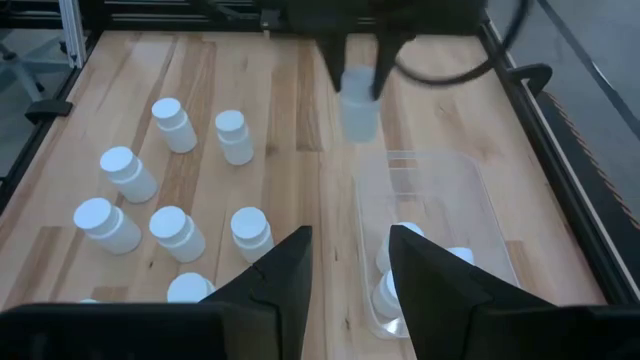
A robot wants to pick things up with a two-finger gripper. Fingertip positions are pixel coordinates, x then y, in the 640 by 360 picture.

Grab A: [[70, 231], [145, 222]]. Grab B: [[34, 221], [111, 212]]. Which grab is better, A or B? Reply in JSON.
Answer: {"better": "A", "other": "finger_hits_object"}

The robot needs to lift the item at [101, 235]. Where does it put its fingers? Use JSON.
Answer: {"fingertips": [[85, 247], [131, 206]]}

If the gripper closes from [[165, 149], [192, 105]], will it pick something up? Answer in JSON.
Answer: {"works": true}

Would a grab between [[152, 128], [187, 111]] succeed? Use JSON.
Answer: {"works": true}

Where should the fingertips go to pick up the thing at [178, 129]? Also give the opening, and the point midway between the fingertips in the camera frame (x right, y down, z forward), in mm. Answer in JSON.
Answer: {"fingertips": [[152, 133], [196, 116]], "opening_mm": 60, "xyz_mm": [-196, -76, 435]}

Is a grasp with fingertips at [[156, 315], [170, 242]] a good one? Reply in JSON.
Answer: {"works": false, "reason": "finger_hits_object"}

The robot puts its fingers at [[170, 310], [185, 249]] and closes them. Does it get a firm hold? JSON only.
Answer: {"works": false, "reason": "finger_hits_object"}

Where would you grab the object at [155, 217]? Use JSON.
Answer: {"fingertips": [[154, 252], [201, 217]]}

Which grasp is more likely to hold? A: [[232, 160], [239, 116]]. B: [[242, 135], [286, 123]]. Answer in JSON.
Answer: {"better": "A", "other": "finger_hits_object"}

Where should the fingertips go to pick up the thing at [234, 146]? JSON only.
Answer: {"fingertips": [[211, 143], [257, 132]]}

